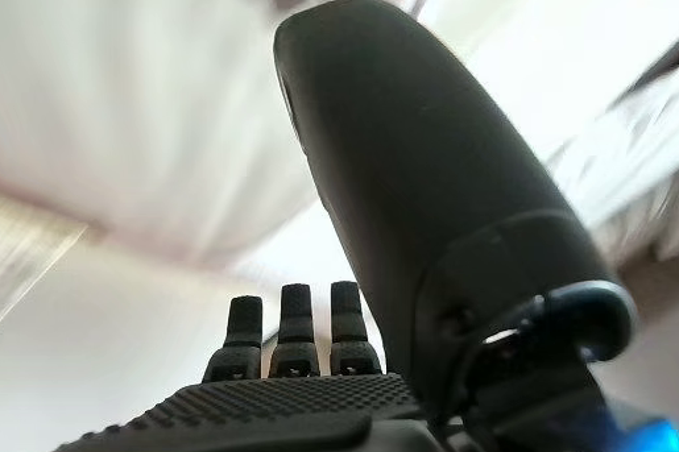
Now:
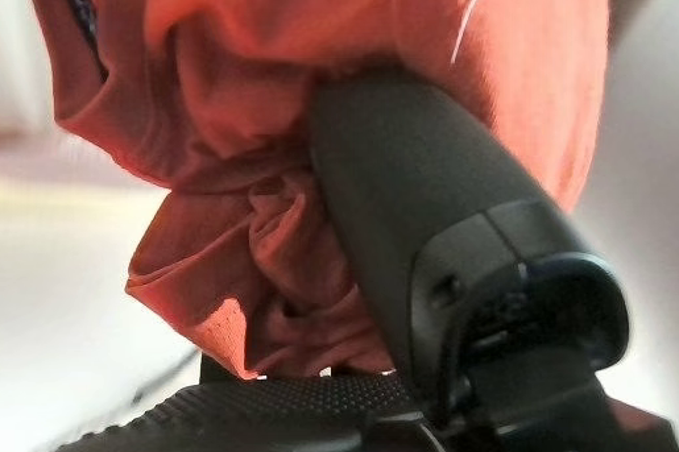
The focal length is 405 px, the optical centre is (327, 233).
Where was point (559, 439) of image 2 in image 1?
on the gripper
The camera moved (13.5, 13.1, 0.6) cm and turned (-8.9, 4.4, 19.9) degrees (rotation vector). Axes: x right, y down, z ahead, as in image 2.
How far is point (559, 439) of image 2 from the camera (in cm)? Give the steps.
In image 1: it moves with the camera, so can't triangulate
Depth ≈ 4.8 cm
